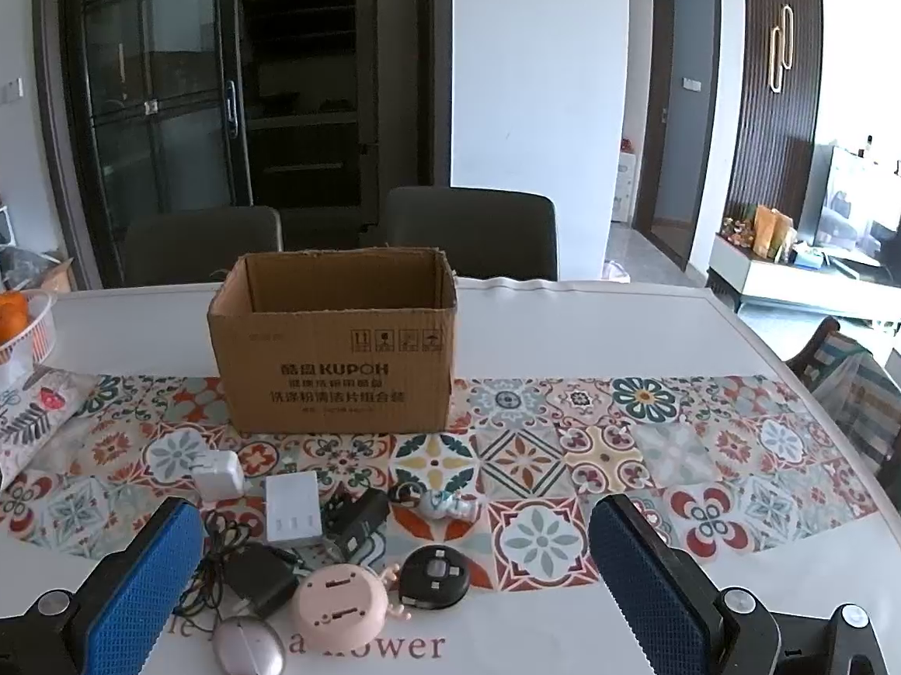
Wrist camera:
To fix the centring error on the silver oval mouse, should the camera be rotated left or right?
[1] left
[2] right
[1]
If a short strip of tape had to go all the way around its width, which is it less likely to reach around, the silver oval mouse or the brown cardboard box at column 324, row 339?
[1] the silver oval mouse
[2] the brown cardboard box
[2]
Would the silver oval mouse mostly fit inside a crop of the image's right half?
[1] yes
[2] no
[2]
